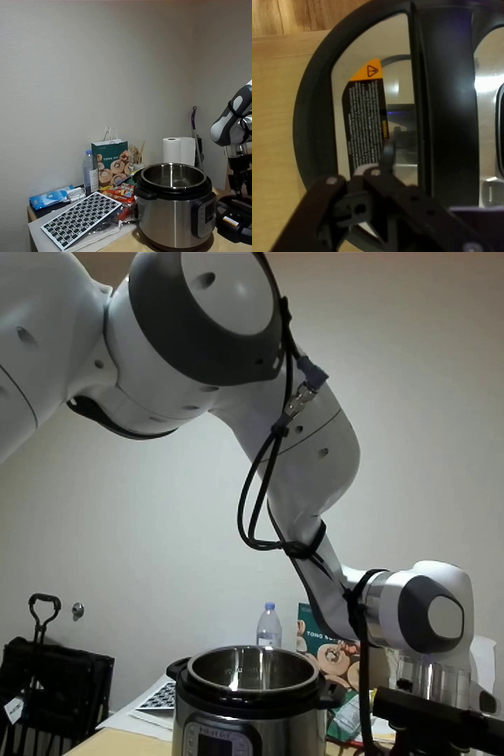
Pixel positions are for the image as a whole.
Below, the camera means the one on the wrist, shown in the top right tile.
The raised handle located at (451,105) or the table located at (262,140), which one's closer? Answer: The raised handle, I think.
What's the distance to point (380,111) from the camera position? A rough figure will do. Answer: Its depth is about 21 centimeters.
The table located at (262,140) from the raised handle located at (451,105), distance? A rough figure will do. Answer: I'd say 19 centimeters.
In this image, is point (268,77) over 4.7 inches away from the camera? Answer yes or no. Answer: yes
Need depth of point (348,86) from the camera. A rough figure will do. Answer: It's 22 centimeters away.
